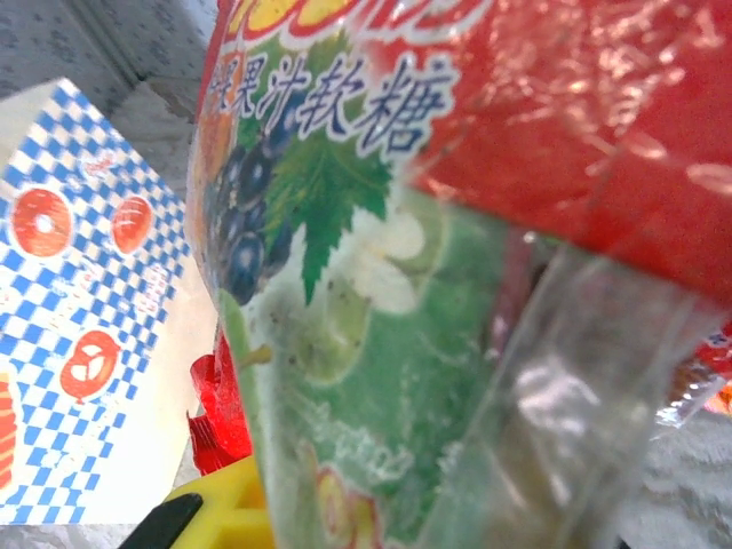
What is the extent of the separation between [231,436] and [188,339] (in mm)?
358

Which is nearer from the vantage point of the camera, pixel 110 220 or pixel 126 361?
pixel 110 220

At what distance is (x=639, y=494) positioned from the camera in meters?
0.372

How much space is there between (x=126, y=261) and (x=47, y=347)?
9.0 centimetres

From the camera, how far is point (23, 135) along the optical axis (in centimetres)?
27.0

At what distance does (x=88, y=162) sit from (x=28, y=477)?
0.218 m

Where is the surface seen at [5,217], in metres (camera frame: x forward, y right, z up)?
(0.259, -0.212, 0.034)

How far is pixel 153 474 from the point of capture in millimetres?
413

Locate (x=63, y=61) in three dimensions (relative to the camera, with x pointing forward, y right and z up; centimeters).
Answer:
(71.0, -48.8, 34.4)

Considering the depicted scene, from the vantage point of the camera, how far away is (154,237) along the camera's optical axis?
39.2 cm

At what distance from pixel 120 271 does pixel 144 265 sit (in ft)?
0.089

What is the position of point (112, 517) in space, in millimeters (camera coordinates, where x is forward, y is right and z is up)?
(370, -213, -203)

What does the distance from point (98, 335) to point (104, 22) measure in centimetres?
64.5

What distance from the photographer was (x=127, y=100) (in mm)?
763

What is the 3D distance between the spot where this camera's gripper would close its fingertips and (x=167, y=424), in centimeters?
40.2

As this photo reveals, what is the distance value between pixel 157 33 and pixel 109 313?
578 millimetres

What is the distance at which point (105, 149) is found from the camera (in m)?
0.334

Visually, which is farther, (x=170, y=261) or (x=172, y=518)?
(x=170, y=261)

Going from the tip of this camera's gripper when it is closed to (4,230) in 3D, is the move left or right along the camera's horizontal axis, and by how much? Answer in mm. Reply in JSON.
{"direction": "left", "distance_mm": 214}

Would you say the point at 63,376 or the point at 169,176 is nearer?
the point at 63,376

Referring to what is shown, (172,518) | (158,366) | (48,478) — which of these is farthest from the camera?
(158,366)

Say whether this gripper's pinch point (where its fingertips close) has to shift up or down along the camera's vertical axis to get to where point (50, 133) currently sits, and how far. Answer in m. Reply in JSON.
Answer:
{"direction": "up", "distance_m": 0.127}

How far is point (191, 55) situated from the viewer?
73.0 centimetres

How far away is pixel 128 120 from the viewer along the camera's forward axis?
73.3 centimetres

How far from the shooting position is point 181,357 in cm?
43.9

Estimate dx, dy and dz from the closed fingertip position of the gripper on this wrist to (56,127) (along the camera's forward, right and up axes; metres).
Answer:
(0.197, -0.205, 0.132)

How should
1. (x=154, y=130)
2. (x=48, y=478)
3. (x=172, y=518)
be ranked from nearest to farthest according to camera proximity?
(x=172, y=518), (x=48, y=478), (x=154, y=130)
